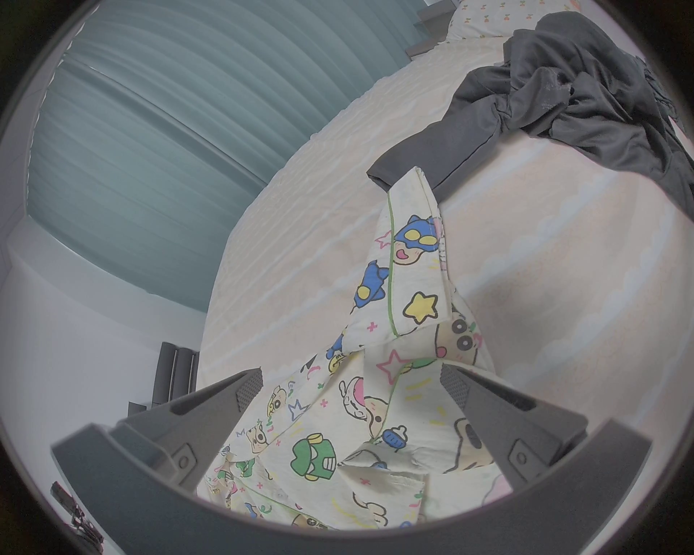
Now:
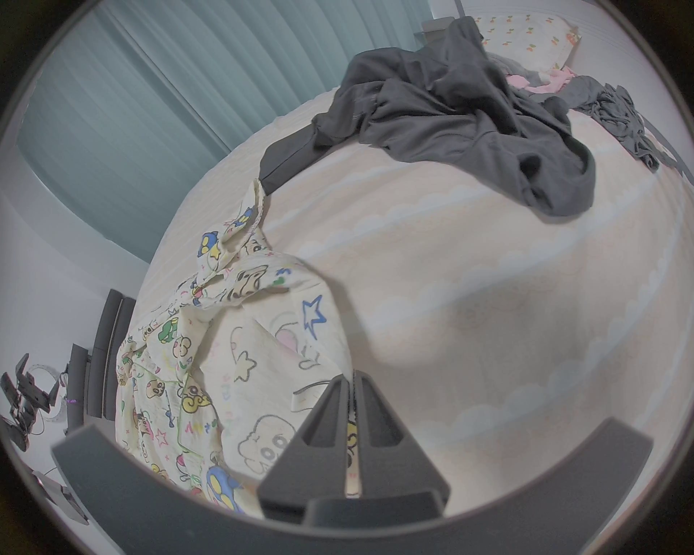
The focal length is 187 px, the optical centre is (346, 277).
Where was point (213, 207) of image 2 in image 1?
[289, 242]
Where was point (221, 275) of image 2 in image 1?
hidden
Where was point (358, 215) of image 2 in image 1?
[630, 248]
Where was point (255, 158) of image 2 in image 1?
[323, 174]
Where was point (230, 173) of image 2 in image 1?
[289, 199]
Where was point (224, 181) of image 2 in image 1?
[284, 209]
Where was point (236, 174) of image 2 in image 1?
[303, 197]
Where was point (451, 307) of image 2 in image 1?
out of view
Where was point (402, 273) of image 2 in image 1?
out of view
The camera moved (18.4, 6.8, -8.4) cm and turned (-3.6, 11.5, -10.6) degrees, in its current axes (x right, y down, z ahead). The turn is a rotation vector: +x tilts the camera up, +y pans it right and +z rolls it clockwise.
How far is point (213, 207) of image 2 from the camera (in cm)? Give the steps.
In image 1: (289, 242)
Lens distortion: too large to triangulate
Depth ≈ 40.8 cm
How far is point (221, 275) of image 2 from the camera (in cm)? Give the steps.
In image 1: hidden, so can't triangulate
Depth ≈ 18.9 cm
